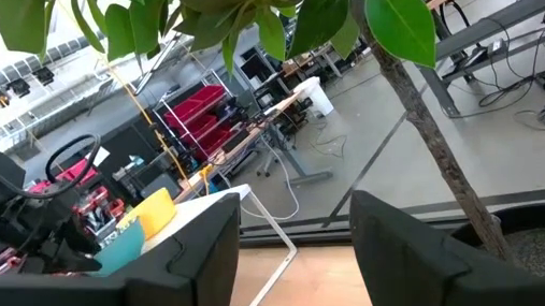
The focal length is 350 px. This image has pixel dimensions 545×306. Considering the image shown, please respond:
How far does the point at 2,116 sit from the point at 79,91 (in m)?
0.802

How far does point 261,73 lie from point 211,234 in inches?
187.51

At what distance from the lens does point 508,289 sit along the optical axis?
47 mm

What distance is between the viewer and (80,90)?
156.82 inches

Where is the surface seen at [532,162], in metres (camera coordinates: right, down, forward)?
(1.217, 0.044, 1.670)

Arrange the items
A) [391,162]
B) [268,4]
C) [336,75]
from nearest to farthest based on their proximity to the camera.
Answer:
[268,4] → [391,162] → [336,75]

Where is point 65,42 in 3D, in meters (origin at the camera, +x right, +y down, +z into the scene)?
(-2.294, -1.224, 3.709)

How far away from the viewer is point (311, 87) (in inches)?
168.17

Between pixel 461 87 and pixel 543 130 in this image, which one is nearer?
pixel 543 130

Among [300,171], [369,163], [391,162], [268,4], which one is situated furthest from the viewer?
[300,171]

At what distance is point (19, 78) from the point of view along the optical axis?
352.0cm

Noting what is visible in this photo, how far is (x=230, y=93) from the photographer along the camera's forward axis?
4.110 metres

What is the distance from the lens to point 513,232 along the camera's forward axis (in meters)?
0.221

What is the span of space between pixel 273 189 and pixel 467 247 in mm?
3670

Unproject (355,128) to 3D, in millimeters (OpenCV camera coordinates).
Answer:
(878, -265, 3752)

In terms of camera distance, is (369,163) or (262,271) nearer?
(262,271)

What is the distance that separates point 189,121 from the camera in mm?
3839

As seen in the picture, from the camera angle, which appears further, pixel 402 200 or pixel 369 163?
pixel 369 163

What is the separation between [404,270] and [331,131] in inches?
163.89

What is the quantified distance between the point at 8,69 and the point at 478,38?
13.800 feet

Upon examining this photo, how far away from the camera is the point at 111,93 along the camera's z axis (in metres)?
4.263

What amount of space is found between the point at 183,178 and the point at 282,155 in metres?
1.168

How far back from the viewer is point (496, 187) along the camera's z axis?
5.533 ft
